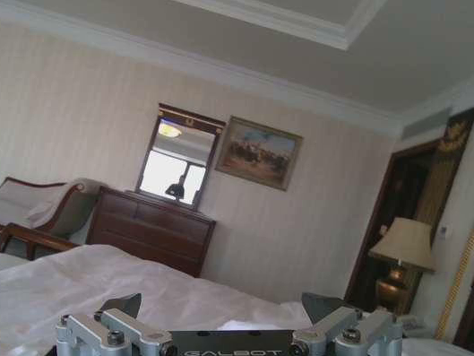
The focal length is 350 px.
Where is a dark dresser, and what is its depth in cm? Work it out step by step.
Pixel: (159, 231)
Edges: (94, 212), (207, 247)
Size in the image = √((207 − 94)² + (247 − 212)²) = 118 px
Actual size ≈ 111.7 cm
Depth = focal length × actual size ÷ size in the image = 350 × 111.7 ÷ 118 = 331.3 cm
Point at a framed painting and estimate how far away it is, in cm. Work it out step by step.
Pixel: (258, 153)
Edges: (222, 142), (294, 163)
Size in the image = √((294 − 222)² + (163 − 142)²) = 75 px
Actual size ≈ 78.1 cm
Depth = focal length × actual size ÷ size in the image = 350 × 78.1 ÷ 75 = 364.5 cm
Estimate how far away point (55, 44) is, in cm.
375.4
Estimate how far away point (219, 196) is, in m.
3.754
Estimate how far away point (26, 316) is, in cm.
83.3
